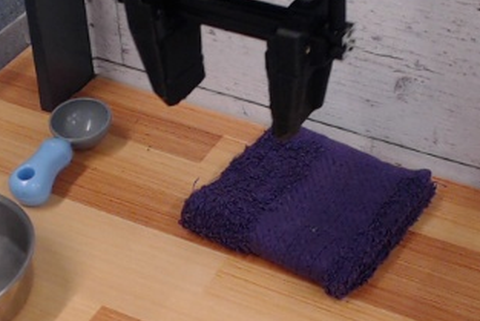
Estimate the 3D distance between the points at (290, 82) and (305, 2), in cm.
2.8
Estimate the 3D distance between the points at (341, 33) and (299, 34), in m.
0.015
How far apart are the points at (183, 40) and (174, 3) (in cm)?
2.2
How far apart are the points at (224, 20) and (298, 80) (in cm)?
3.9
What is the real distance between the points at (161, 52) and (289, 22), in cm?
6.3
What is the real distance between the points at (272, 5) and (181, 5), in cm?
3.7
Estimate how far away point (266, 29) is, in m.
0.343
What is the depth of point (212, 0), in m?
0.351
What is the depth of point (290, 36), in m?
0.327
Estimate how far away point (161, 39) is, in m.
0.366
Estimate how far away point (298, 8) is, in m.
0.329
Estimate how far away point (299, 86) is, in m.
0.341
